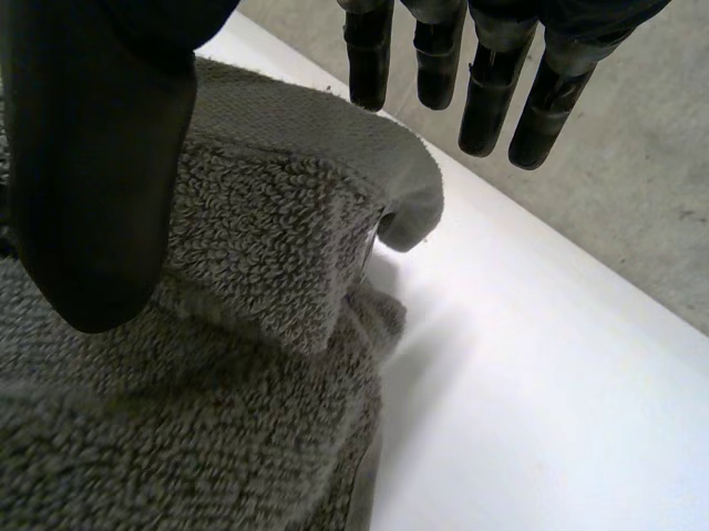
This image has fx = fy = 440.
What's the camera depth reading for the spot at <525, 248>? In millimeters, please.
about 521 mm

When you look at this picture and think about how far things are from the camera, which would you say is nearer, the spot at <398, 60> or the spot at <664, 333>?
the spot at <664, 333>

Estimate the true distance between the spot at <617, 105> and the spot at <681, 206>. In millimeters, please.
about 148 mm

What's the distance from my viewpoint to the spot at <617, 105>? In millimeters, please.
about 544 mm

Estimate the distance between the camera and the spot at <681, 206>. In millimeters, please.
about 533 mm

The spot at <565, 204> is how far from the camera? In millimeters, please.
about 602 mm

